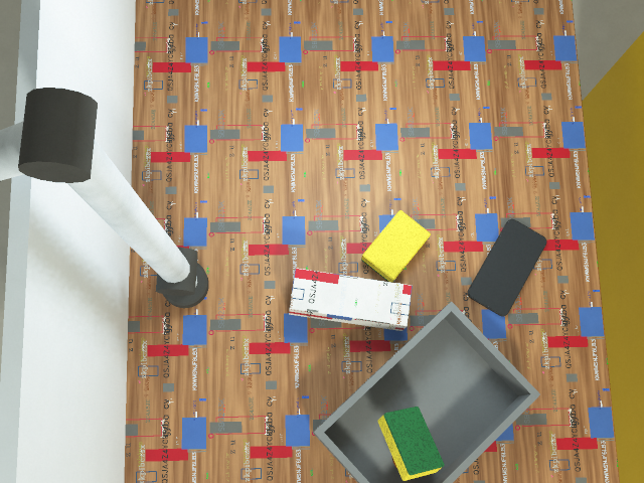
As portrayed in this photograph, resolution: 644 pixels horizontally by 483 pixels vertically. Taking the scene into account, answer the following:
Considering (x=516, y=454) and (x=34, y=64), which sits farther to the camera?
(x=516, y=454)

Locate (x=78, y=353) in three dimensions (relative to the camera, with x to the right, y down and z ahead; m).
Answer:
(-0.303, 0.140, 1.077)

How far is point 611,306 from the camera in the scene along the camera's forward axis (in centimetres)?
212.4

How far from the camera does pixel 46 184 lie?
94.0 centimetres

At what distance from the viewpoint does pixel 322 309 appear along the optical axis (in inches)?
54.20

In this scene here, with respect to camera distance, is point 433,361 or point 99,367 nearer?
point 99,367

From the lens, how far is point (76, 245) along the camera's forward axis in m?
1.075

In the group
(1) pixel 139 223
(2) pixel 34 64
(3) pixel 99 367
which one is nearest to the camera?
(2) pixel 34 64

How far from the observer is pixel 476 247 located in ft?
4.851

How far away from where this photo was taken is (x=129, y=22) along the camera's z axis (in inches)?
58.39

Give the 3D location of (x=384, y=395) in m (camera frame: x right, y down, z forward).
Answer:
(0.103, 0.253, 1.413)

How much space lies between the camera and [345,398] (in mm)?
1412

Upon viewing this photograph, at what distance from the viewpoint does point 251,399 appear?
140.5 cm

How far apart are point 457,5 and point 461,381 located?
68.2 centimetres

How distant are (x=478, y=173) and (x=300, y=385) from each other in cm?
48.0

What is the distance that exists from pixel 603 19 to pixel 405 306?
4.753ft

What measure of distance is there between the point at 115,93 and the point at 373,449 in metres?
0.699
